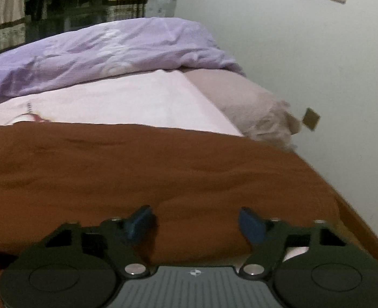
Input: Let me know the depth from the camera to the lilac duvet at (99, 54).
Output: about 16.6 in
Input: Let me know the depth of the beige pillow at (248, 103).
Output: about 16.1 in
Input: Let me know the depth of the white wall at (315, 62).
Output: about 28.9 in
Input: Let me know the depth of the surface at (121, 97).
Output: about 13.6 in
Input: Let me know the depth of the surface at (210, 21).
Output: about 53.8 in
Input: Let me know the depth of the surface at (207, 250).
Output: about 4.9 in
